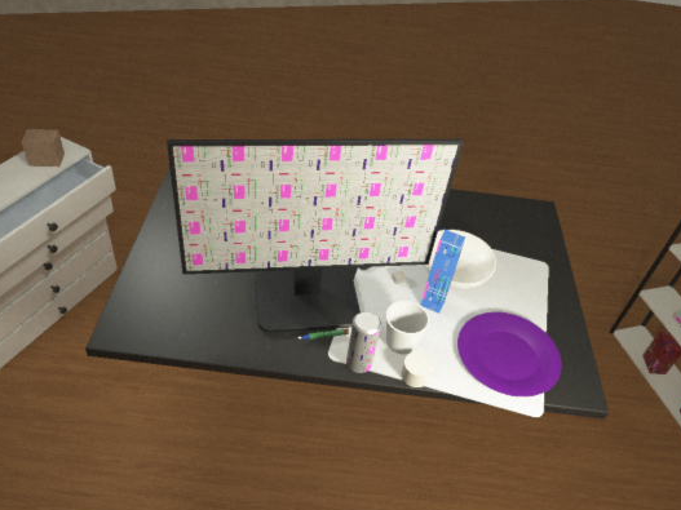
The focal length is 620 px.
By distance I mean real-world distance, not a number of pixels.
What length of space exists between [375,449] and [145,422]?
2.520 ft

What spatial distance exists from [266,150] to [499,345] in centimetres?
64.5

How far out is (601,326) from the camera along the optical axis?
2.564m

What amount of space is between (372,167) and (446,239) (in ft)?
0.764

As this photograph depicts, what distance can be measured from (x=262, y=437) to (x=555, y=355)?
1113mm

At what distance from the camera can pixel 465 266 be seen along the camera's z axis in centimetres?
147.7

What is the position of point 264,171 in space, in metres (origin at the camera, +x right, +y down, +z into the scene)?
(-0.133, -0.147, 1.092)

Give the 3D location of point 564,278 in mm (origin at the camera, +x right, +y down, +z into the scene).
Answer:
(537, 56, 1492)

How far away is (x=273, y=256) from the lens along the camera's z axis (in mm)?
1244

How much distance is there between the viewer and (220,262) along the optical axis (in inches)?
48.61

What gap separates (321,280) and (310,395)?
917 millimetres

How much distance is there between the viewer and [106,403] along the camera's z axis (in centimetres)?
209.6

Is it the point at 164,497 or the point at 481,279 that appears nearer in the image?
the point at 481,279

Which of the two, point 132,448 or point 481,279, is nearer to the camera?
point 481,279

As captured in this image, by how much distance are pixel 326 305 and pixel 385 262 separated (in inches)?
6.28

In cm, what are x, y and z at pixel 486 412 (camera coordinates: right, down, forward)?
(52.1, 56.3, 221.4)

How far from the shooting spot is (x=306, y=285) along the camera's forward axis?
133.7cm

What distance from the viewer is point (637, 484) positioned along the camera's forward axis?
2071 mm

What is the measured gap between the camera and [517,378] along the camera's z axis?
4.131 feet

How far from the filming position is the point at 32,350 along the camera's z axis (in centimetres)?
221.6
